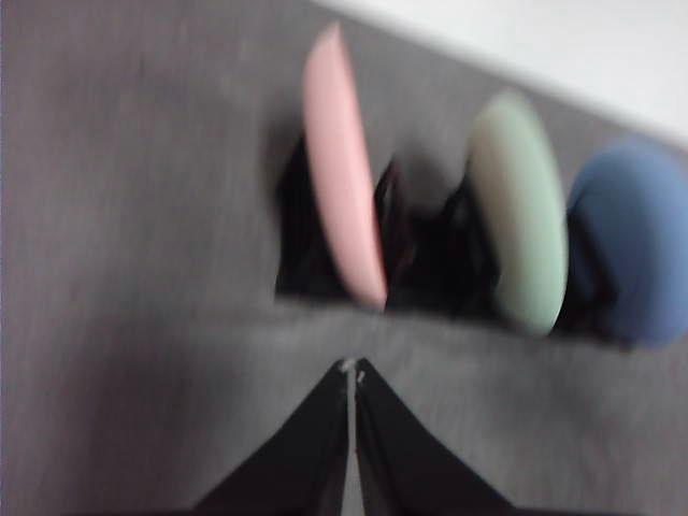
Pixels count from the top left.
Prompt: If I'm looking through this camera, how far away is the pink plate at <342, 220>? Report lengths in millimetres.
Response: 286mm

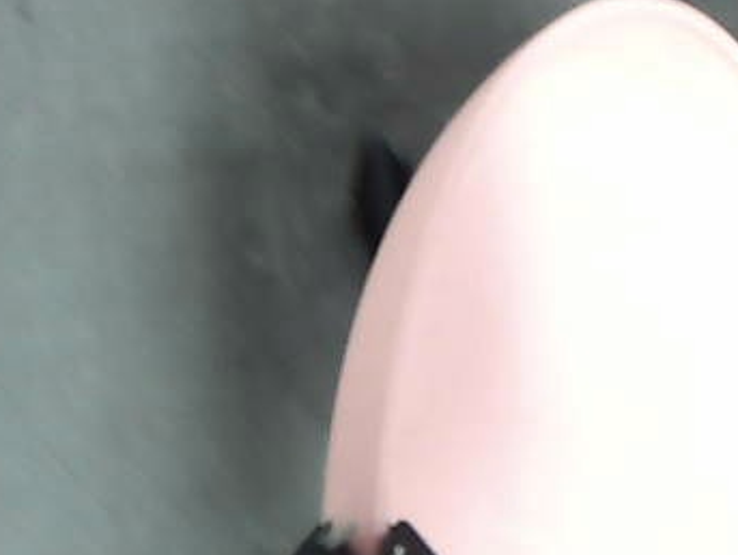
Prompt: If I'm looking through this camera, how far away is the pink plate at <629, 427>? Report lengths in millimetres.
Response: 219mm

